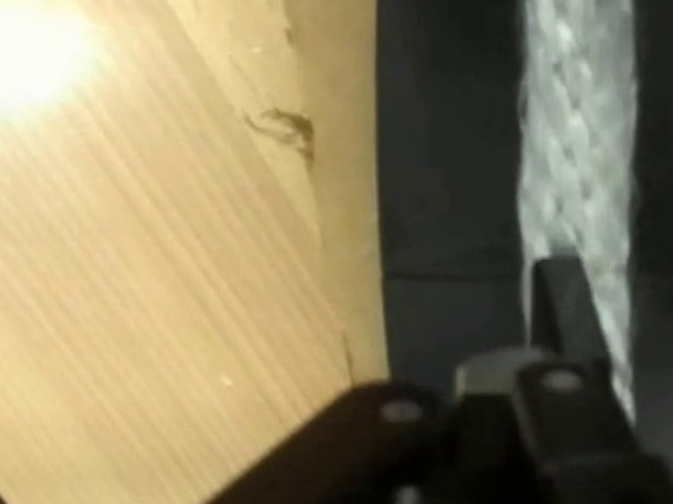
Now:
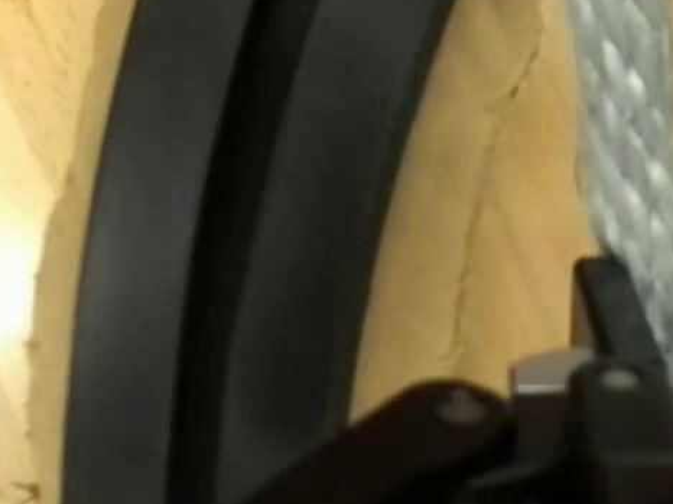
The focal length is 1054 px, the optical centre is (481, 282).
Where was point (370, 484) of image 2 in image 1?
on the gripper
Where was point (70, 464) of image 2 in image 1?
[382, 51]
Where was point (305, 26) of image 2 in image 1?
out of view
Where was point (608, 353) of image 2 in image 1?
on the gripper
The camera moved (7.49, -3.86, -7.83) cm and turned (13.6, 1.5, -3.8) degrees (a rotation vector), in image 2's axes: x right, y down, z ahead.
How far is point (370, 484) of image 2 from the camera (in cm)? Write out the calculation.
In image 1: it moves with the camera, so can't triangulate
Depth ≈ 11.1 cm
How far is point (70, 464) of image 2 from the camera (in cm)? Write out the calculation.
In image 1: (382, 51)
Lens distortion: small
With the camera's turn undone = (382, 51) rotated by (-13.6, -1.5, 3.8) degrees = (364, 298)
Disparity in x = 364 − 70 = 294 px
Pixels from centre = 364 − 481 = -117 px
Depth = (focal length × move right − pixels from centre × move ahead) / disparity = (1054 × 7.49 − (-117) × (-7.83)) / 294 = (7894.46 − 916.11) / 294 = 6978.35 / 294 = 23.7 cm
